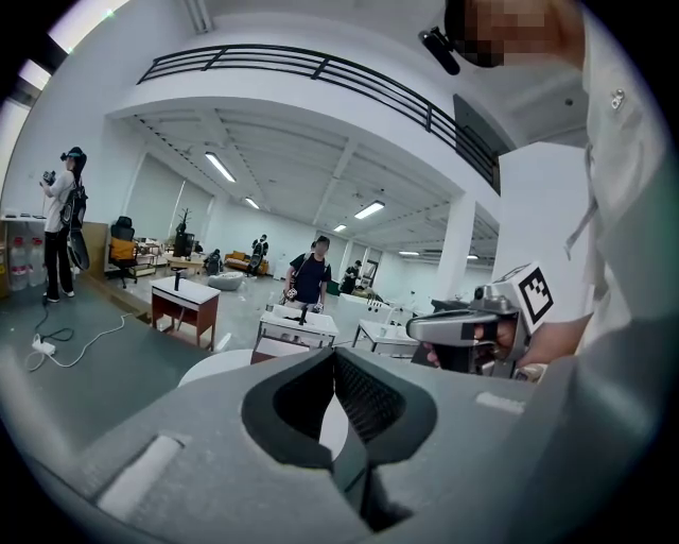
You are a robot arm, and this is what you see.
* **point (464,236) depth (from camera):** 1.59 m.
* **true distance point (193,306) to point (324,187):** 3.15 m.
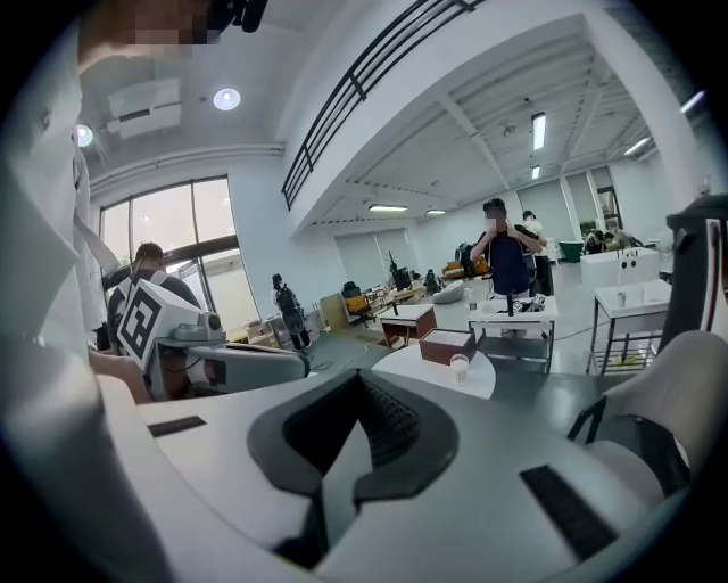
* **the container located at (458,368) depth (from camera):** 0.48 m.
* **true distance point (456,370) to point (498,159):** 4.32 m.
